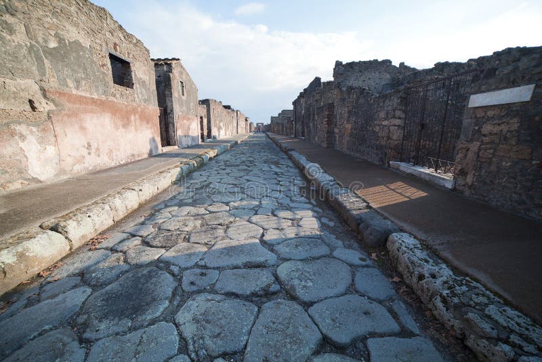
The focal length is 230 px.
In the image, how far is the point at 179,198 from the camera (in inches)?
150

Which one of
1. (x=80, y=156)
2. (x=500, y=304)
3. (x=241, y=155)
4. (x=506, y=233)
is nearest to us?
(x=500, y=304)

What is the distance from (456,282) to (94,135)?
593 centimetres

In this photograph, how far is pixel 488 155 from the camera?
2791mm

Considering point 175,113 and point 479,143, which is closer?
point 479,143

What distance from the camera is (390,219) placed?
2.41m

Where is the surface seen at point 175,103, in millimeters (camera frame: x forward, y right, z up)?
(9438, -4011, 3245)

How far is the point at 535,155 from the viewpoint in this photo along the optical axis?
2.36m

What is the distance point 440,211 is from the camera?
2.57 meters

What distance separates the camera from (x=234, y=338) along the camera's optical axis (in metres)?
1.29

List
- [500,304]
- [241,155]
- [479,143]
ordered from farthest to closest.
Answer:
[241,155] > [479,143] > [500,304]

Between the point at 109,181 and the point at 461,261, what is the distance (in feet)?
15.3

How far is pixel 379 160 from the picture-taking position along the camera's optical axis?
566cm

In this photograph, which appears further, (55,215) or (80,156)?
(80,156)

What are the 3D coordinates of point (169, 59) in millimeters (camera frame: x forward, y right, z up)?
(9508, -4269, 5097)

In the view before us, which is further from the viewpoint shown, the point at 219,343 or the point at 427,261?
the point at 427,261

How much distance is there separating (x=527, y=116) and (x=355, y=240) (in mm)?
2283

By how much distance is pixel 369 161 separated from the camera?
609 centimetres

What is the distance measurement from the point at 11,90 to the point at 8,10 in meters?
1.10

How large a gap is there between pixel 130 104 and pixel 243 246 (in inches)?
223

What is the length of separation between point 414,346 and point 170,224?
8.63 ft

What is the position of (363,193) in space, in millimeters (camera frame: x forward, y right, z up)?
(3391, 1390, -188)

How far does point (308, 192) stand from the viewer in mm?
4262
